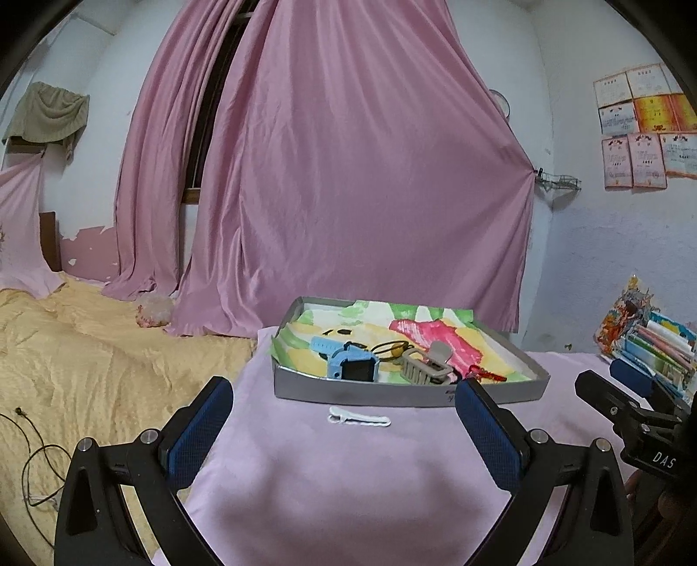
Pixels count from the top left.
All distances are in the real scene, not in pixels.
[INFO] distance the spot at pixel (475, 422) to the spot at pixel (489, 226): 48.9 inches.
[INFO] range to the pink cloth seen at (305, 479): 6.1 inches.
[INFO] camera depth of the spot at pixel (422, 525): 4.9 inches.
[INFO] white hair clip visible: Yes.
